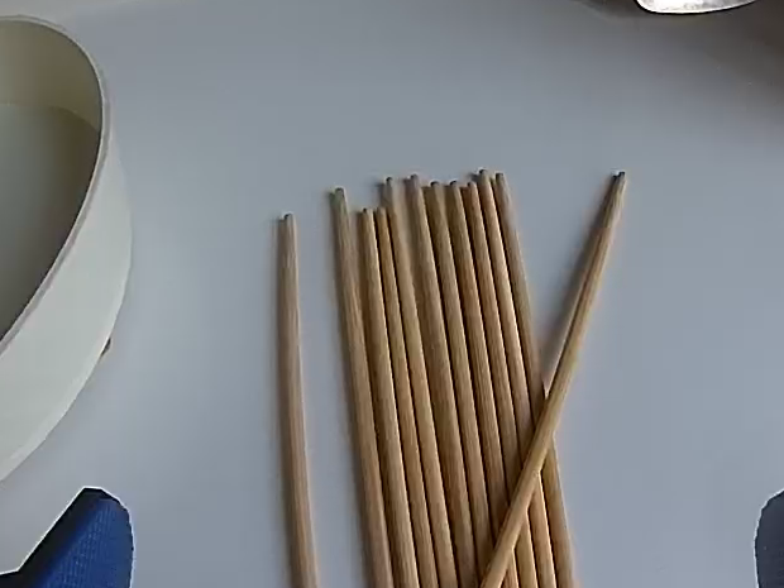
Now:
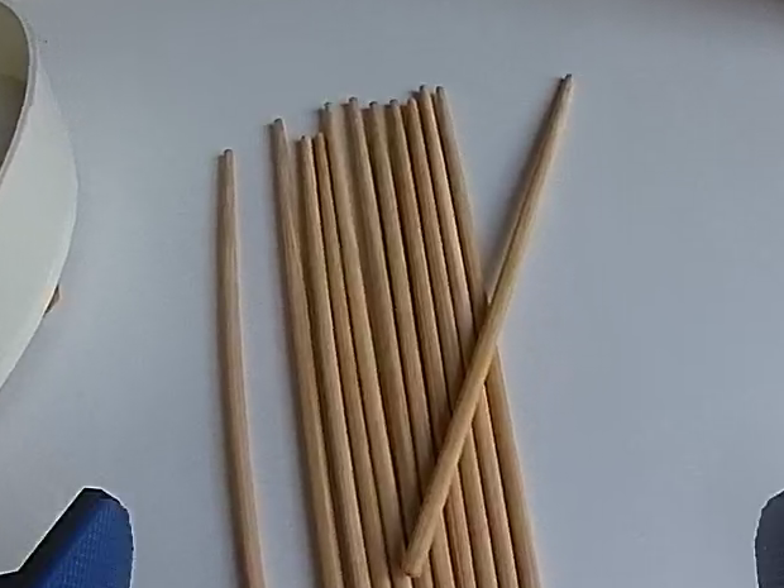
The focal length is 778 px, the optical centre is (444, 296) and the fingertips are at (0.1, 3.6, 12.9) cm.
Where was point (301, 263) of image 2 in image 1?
[363, 337]
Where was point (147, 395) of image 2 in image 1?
[201, 450]
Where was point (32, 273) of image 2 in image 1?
[88, 324]
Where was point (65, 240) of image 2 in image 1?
[119, 290]
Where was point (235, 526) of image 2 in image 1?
out of view
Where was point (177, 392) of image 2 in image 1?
[234, 451]
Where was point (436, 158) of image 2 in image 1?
[496, 244]
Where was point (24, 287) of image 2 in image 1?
[80, 339]
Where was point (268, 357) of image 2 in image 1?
[330, 427]
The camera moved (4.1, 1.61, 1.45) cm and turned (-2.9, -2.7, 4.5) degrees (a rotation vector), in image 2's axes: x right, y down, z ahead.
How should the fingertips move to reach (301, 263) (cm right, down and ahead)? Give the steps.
Same point in image 1: (363, 337)
Lens distortion: small
Without the rotation = (363, 337) rotated by (2.9, 2.7, -4.5) degrees = (402, 302)
Parallax in x = 402 - 301 = 101 px
Pixels from centre = 402 - 444 = -42 px
Depth = (focal length · move right - pixels from centre · move ahead) / parallax = (778 · 4.1 - (-42) · 1.45) / 101 = (3189.8 - (-60.9)) / 101 = 3250.7 / 101 = 32.2 cm
Right of the camera = (x - centre x) · depth / focal length = (301 - 444) · 32.2 / 778 = -5.9 cm
Down from the camera = (y - centre y) · depth / focal length = (263 - 296) · 32.2 / 778 = -1.4 cm
From the fingertips = (right, down, depth) - fingertips = (-5.9, -1.4, 32.2) - (0.1, 3.6, 12.9) = (-6.0, -5.0, 19.3) cm
Would closing now pinch that exact spot? no
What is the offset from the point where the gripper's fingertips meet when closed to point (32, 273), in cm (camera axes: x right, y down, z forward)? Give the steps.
Same point in image 1: (88, 324)
Lens distortion: too large to triangulate
Depth by eye ≈ 29.2 cm
Right of the camera ≈ -17.2 cm
Down from the camera ≈ -1.0 cm
From the fingertips = (right, down, depth) - fingertips = (-17.2, -1.0, 29.2) - (0.1, 3.6, 12.9) = (-17.3, -4.6, 16.3) cm
Would closing now pinch that exact spot? no
